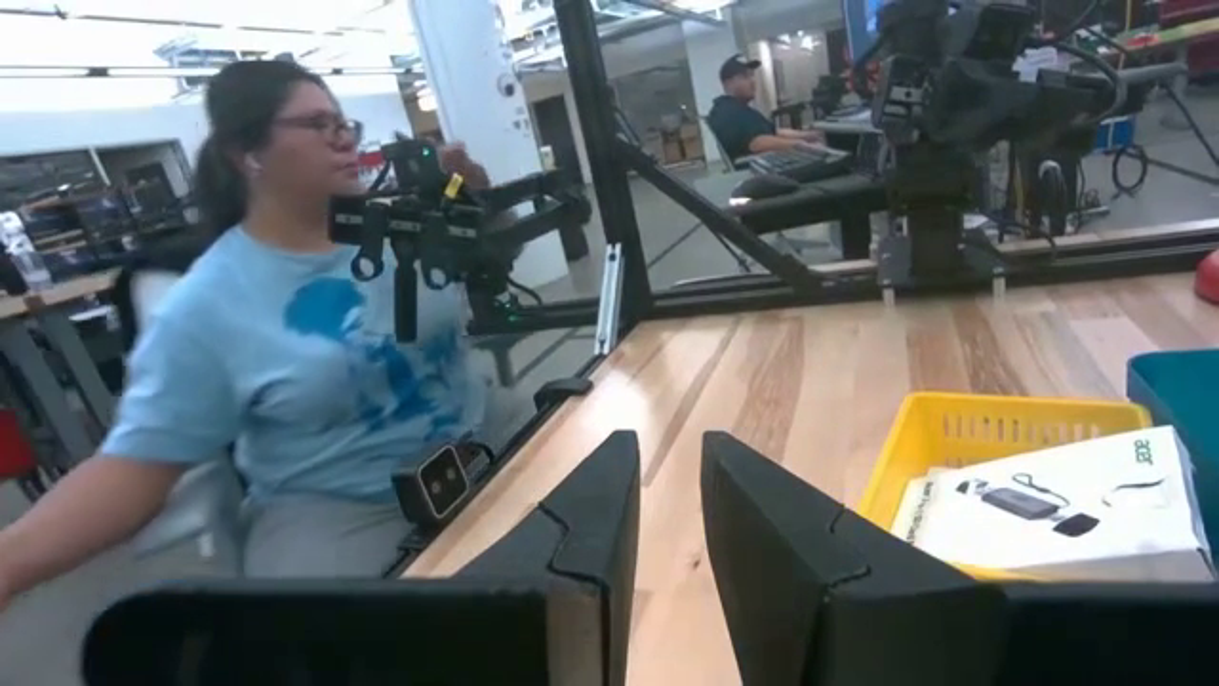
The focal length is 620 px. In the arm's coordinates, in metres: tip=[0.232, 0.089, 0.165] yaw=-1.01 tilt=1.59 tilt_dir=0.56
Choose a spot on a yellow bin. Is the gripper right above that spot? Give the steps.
Yellow bin: pixel (959, 429)
Where the gripper would land: below the picture
Error right in the picture ≈ 0.167 m
Error up in the picture ≈ 0.225 m
Picture right, in the arm's axes = (cos(yaw), sin(yaw)) = (cos(-1.01), sin(-1.01)) = (0.532, -0.847)
Picture up, in the arm's axes = (-sin(yaw), cos(yaw)) = (0.847, 0.532)
Move = error right × picture right + error up × picture up = 0.167 × (0.532, -0.847) + 0.225 × (0.847, 0.532) = (0.279, -0.022) m
Goal = tip + move = (0.232, 0.089) + (0.279, -0.022) = (0.511, 0.067) m
Distance to move = √(0.279² + (-0.022)²) = 0.280 m
Lined up (within 0.02 m)? 0.280 ≥ 0.02, so no
